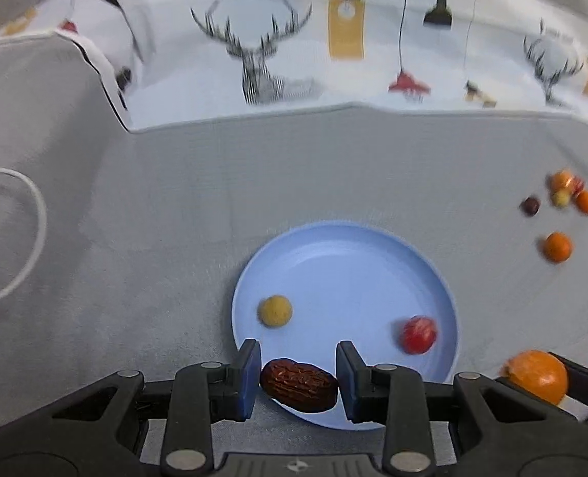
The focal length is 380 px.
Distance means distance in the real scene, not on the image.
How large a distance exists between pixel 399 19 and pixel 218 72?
1.031ft

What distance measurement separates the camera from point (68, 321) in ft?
0.88

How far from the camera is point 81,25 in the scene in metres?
0.37

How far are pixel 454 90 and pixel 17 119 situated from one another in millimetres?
641

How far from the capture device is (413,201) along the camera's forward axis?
16.97 inches

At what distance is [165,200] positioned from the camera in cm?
39.9

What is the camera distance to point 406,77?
0.59 metres

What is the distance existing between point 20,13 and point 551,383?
2.657 ft

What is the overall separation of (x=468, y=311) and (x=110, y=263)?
35.0 centimetres

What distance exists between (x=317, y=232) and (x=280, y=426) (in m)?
0.18

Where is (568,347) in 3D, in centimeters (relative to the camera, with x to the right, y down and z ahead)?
(29.7, 11.4, 32.1)

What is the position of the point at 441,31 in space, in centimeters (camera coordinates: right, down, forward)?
(25.6, -36.9, 56.6)

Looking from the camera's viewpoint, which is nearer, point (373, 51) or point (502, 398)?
point (502, 398)

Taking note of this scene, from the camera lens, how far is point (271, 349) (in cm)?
30.5

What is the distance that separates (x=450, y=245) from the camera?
0.40 meters

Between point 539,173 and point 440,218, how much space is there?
0.23m

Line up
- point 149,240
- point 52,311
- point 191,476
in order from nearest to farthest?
point 191,476 → point 52,311 → point 149,240

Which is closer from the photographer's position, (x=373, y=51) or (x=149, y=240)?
(x=149, y=240)

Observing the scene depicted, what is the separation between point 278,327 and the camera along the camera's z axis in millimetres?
316

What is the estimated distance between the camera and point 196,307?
32.3 cm

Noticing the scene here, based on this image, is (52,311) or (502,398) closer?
(502,398)

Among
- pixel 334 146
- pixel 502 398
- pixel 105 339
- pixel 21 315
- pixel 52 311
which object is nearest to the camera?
pixel 502 398

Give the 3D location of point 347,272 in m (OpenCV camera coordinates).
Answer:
(0.050, 0.031, 0.354)
